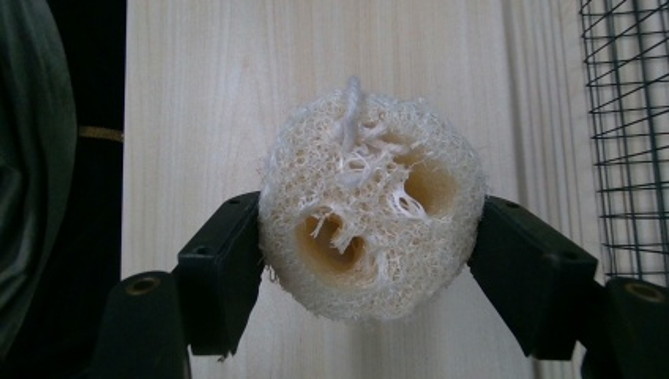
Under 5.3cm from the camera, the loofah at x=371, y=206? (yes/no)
No.

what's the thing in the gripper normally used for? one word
Scrubbing

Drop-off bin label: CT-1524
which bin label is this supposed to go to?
It should go to the bin labeled CT-1524.

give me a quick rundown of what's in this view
A pale, fibrous loofah with two visible holes is held between two black gripper fingers. Behind it is a light wood-grain surface. There's black wire mesh on the right and dark fabric on the left.

